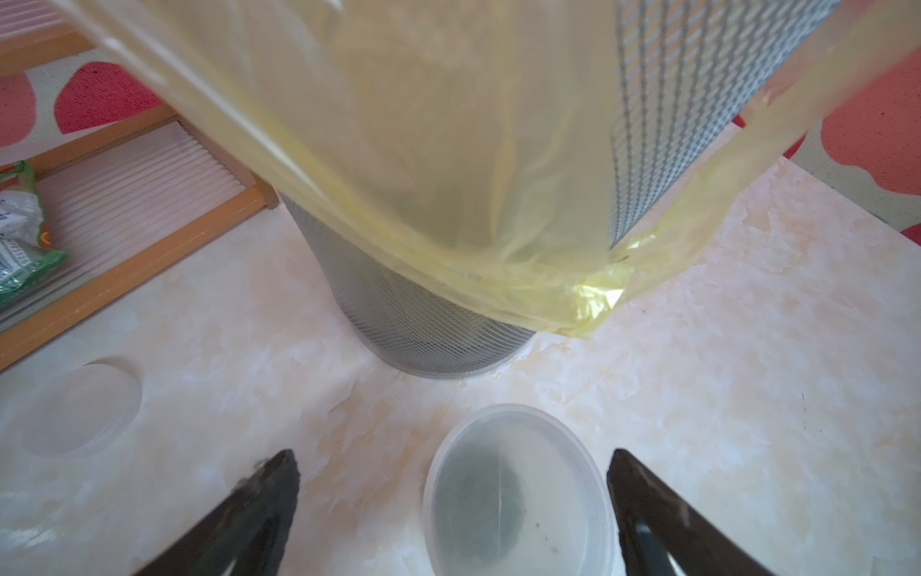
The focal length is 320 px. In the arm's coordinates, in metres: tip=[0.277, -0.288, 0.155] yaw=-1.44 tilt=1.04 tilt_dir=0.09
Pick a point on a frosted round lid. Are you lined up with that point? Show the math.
Frosted round lid: at (516, 500)
Where the gripper would land if lowered vertically: (439, 486)
Offset right in the picture ~ 0.051 m
Offset up in the picture ~ -0.008 m
Picture right, in the arm's axes = (cos(yaw), sin(yaw)) = (cos(-1.44), sin(-1.44)) = (0.130, -0.991)
Picture up, in the arm's axes = (-sin(yaw), cos(yaw)) = (0.991, 0.130)
Move = offset right * picture right + offset up * picture up = 0.051 * (0.130, -0.991) + (-0.008) * (0.991, 0.130) = (-0.001, -0.052) m
New position = tip + move = (0.277, -0.288) + (-0.001, -0.052) = (0.276, -0.340) m
Length of the move = sqrt((-0.001)**2 + (-0.052)**2) = 0.052 m
Lined up (within 0.02 m)? 0.052 >= 0.02, so no
